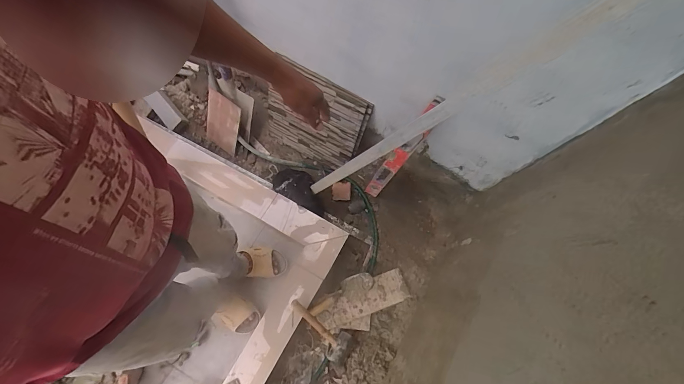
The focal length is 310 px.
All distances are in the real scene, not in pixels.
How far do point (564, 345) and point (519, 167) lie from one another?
1.976 ft

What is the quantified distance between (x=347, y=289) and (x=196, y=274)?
0.533m

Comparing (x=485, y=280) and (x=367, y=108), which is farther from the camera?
(x=367, y=108)

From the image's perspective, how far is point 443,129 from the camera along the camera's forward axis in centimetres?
98.2

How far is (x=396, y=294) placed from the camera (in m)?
1.184

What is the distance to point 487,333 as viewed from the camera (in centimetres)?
66.9

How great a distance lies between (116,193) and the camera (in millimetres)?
276

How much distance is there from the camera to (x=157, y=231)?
387 millimetres

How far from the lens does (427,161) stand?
1178 millimetres

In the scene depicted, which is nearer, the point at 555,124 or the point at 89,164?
the point at 89,164

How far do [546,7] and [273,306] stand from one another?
1106 millimetres

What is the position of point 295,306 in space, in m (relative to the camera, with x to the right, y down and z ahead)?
(-0.154, 0.377, 1.036)

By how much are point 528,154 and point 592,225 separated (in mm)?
393

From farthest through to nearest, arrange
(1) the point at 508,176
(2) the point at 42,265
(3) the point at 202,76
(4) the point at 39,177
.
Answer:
(3) the point at 202,76 → (1) the point at 508,176 → (2) the point at 42,265 → (4) the point at 39,177

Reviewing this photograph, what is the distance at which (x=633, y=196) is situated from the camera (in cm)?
46.8

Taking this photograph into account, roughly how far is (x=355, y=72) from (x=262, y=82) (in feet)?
1.856

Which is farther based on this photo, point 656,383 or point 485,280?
point 485,280

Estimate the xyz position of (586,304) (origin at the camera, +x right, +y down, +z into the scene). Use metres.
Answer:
(0.348, 0.161, 0.448)

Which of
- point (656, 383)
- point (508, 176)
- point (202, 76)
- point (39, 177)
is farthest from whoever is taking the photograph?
point (202, 76)

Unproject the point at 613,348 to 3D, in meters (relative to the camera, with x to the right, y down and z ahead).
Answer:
(0.327, 0.189, 0.379)

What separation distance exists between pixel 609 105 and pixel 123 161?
83.3 centimetres

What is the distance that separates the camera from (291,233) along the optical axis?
117.6cm

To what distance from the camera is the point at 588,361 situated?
40.0cm
